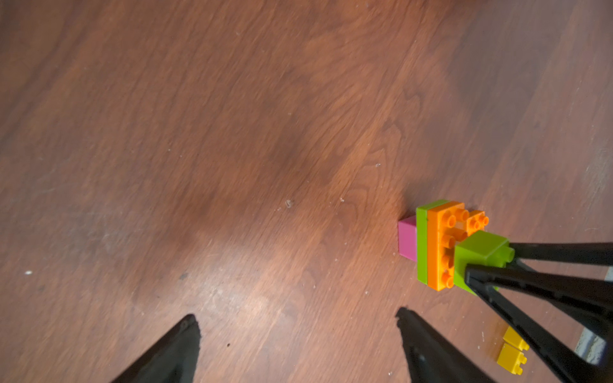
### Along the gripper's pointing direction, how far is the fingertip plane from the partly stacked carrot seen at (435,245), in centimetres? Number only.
7.3

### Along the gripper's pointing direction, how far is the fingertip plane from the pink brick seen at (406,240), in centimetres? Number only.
9.5

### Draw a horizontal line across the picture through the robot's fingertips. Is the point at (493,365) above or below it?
Below

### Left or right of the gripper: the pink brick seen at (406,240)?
right

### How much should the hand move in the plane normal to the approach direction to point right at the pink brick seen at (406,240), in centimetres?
right by 9.6 / down by 3.3

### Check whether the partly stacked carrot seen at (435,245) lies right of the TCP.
Yes

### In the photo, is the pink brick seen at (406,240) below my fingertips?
No

